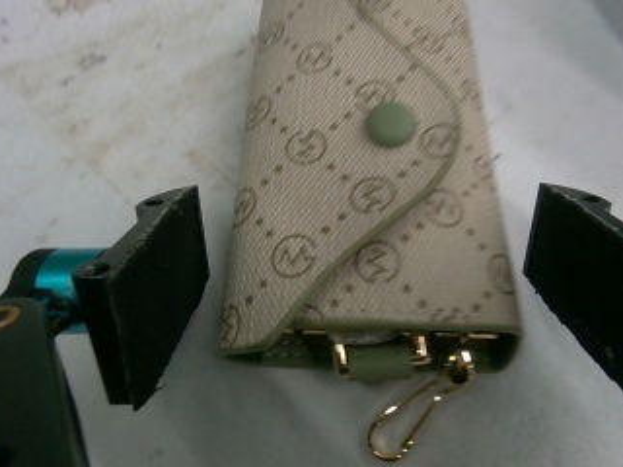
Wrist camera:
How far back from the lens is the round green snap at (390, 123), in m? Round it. ~0.08m.
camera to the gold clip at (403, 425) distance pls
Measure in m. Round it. ~0.09m.
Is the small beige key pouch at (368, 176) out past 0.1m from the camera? Nope.
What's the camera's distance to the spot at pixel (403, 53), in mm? ~92mm.
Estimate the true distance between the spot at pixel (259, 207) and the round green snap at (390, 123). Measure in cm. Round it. ~3cm.
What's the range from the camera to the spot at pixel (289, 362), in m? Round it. ~0.09m.
